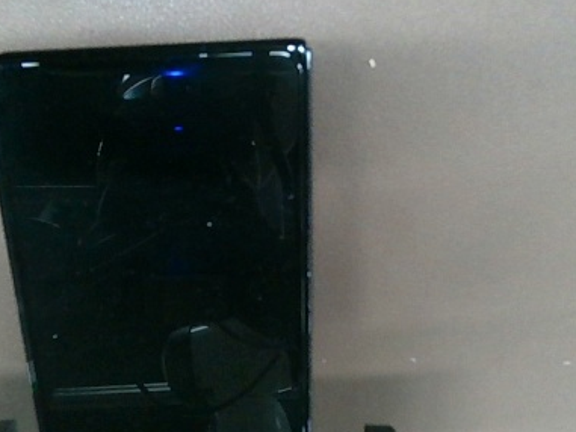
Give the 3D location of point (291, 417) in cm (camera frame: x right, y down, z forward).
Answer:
(0.1, 5.3, 15.2)

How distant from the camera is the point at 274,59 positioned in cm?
12.4

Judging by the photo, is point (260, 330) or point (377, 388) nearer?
point (260, 330)

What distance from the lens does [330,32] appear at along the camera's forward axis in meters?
0.14

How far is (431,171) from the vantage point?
149 millimetres

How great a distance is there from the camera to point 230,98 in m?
0.12

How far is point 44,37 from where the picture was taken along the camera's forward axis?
12.5 cm

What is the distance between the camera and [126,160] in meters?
0.13

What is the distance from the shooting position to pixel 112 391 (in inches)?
5.61

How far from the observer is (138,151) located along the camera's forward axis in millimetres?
126

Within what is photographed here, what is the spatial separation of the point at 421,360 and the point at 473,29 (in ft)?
0.29

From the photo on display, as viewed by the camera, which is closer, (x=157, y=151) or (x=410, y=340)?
(x=157, y=151)

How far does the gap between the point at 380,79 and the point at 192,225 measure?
0.182 ft

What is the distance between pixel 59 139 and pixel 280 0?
57mm

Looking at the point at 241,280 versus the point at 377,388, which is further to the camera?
the point at 377,388

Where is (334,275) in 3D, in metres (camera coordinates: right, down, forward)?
(0.012, 0.016, 0.154)

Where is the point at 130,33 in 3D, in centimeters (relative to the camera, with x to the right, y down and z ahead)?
(-3.5, -4.0, 12.8)

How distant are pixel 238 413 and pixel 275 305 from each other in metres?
0.03

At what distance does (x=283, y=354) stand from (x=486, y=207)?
2.51 inches

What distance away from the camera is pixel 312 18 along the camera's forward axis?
0.13 metres
